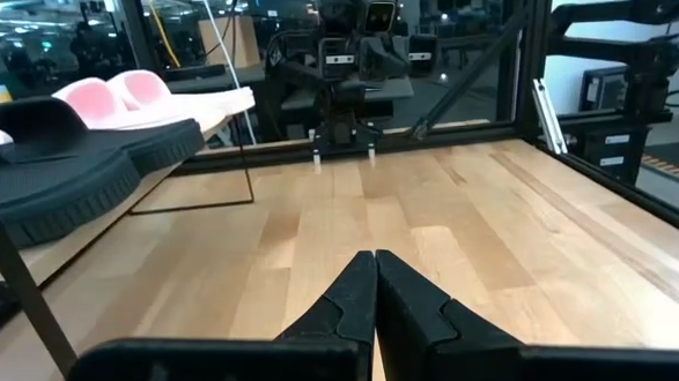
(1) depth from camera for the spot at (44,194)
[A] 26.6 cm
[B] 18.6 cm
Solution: B
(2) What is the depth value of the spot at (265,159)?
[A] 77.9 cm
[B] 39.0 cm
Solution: A
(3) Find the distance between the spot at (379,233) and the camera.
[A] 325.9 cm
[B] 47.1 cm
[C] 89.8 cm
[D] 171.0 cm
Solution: B
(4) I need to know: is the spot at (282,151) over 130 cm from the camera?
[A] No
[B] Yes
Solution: A
